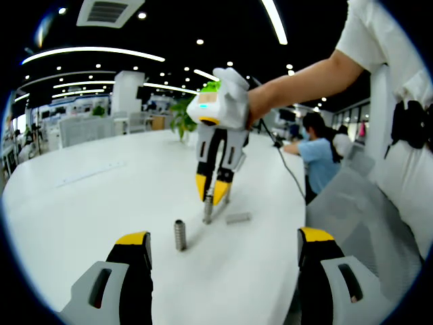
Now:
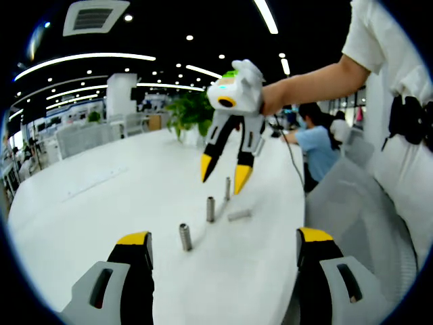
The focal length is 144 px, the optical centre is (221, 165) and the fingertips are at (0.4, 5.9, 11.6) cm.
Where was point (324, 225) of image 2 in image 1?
[325, 228]
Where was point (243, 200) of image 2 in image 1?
[243, 203]
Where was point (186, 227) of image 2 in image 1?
[182, 225]
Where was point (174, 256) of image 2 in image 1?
[169, 254]
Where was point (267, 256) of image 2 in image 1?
[266, 259]
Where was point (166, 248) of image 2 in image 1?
[159, 246]
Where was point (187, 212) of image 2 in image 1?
[184, 211]
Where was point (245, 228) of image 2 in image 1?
[244, 231]
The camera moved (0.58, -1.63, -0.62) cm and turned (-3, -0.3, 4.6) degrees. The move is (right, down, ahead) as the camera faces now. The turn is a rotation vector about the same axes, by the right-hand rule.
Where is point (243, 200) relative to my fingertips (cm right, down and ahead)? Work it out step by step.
Same point in image 1: (243, 203)
Lens distortion: small
With the camera's turn undone = (243, 203) rotated by (3, 0.3, -4.6) degrees = (246, 193)
Parallax in y = 193 - 200 = -7 px, too small to triangulate
Depth ≈ 34.6 cm
Right of the camera ≈ 5.6 cm
Down from the camera ≈ 8.5 cm
Offset = (right, down, depth) - fingertips = (5.6, 8.5, 34.6) - (0.4, 5.9, 11.6) = (5.2, 2.6, 23.0) cm
Between the fingers? no
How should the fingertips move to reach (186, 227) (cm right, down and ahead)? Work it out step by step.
Same point in image 1: (182, 225)
Lens distortion: too large to triangulate
Depth ≈ 18.6 cm
Right of the camera ≈ -5.0 cm
Down from the camera ≈ 8.7 cm
Offset = (right, down, depth) - fingertips = (-5.0, 8.7, 18.6) - (0.4, 5.9, 11.6) = (-5.4, 2.8, 7.0) cm
Between the fingers? no
